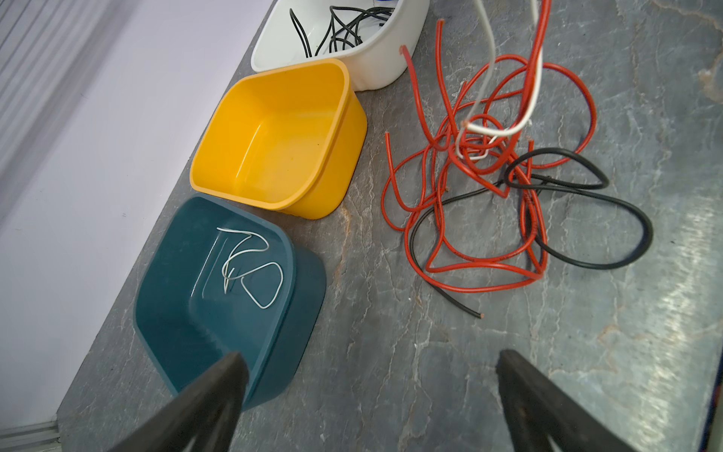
Tell me how far into the scene pixel x=110, y=127 sits, measured from the camera. Report lengths in cm. Roughly is fine. Return JSON.
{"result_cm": 45}

Which is farther from the spot the photo was taken from, pixel x=304, y=133 or pixel x=630, y=400? Return JSON.
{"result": "pixel x=304, y=133"}

distance from pixel x=304, y=133 to pixel x=630, y=400? Report lengths in cm. Roughly is fine. Return JSON.
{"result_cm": 38}

In this picture, how far from the camera is pixel x=637, y=75? Report lengths in cm. Roughly is fine. Return JSON.
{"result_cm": 19}

